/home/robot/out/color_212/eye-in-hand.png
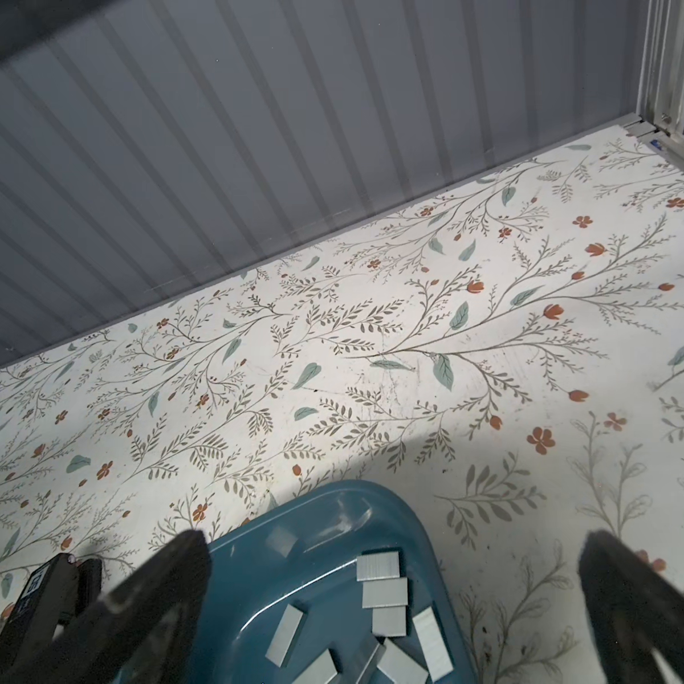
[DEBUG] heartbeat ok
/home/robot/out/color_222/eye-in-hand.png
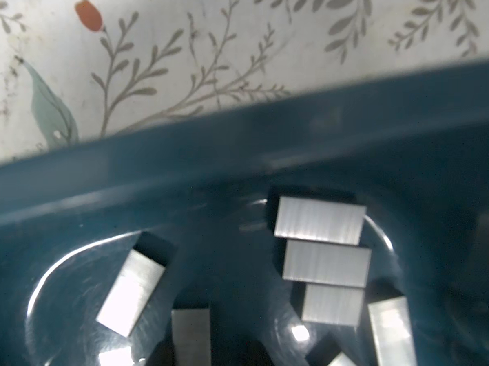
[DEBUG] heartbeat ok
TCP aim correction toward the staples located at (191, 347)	0.6 cm to the left, 0.4 cm up
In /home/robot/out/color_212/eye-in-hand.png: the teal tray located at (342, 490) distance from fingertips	11.4 cm
